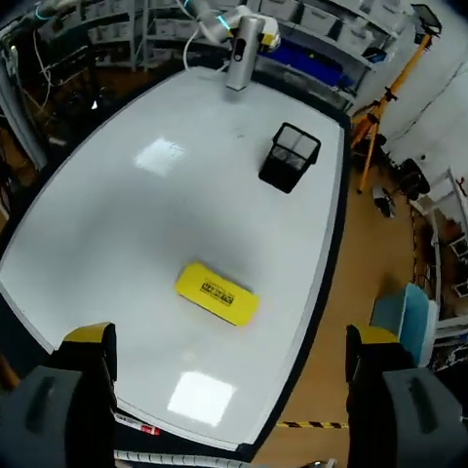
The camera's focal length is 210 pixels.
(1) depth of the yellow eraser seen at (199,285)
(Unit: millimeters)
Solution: Roughly 270 millimeters.
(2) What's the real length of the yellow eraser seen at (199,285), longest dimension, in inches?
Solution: Roughly 4.4 inches.
